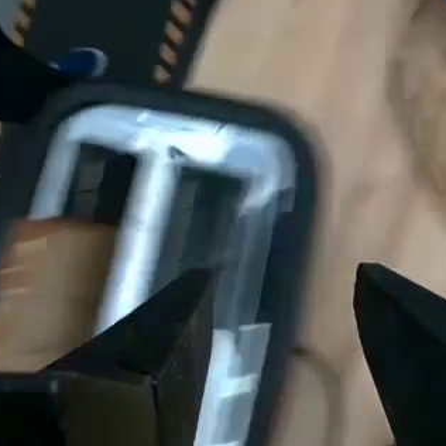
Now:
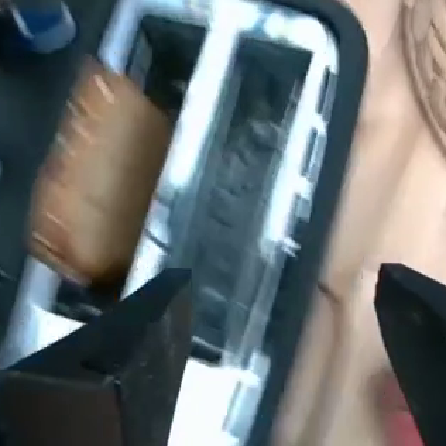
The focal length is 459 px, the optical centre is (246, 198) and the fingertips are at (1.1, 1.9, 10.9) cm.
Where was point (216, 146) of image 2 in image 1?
[165, 264]
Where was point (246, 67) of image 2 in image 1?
[197, 184]
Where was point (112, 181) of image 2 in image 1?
[58, 317]
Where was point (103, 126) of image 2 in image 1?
[38, 273]
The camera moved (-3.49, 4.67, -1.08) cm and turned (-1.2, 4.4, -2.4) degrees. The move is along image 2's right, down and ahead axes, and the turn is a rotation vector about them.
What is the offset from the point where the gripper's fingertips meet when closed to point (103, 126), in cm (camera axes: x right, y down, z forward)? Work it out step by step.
Match in image 1: (38, 273)
Lens distortion: small
With the camera's turn undone = (38, 273) rotated by (1.2, -4.4, 2.4) degrees = (-8, 256)
Disparity in y = 256 − 126 = 130 px
Pixels from centre = 256 − 198 = 58 px
Depth = (focal length × move down − pixels from centre × move ahead) / disparity = (459 × 4.67 − 58 × (-1.08)) / 130 = (2143.53 − (-62.64)) / 130 = 2206.17 / 130 = 17.0 cm
Right of the camera = (x − centre x) × depth / focal length = (103 − 246) × 17.0 / 459 = -5.3 cm
Down from the camera = (y − centre y) × depth / focal length = (126 − 198) × 17.0 / 459 = -2.7 cm
Offset = (right, down, depth) − fingertips = (-5.3, -2.7, 17.0) − (1.1, 1.9, 10.9) = (-6.4, -4.6, 6.1) cm
Between the fingers? no
